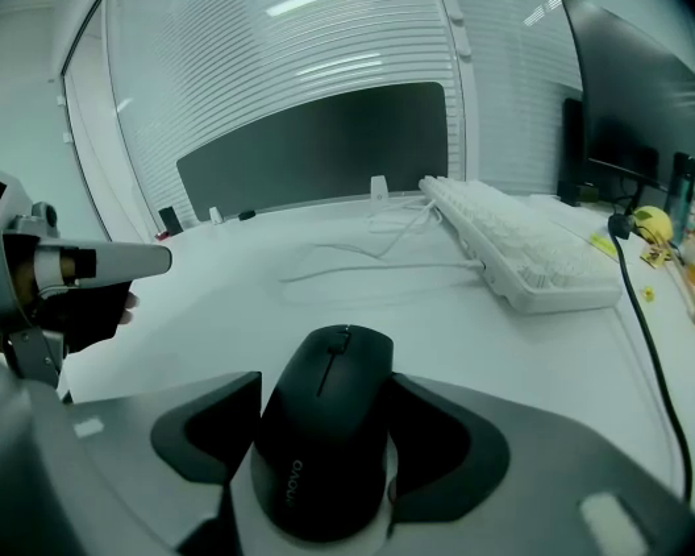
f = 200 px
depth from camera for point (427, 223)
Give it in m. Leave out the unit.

0.302

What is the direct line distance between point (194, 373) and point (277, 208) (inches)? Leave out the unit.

19.6

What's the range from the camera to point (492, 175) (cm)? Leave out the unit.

40.2

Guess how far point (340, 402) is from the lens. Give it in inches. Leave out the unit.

3.4

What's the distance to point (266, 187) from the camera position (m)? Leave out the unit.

0.494

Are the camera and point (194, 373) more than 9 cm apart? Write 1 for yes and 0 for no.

1

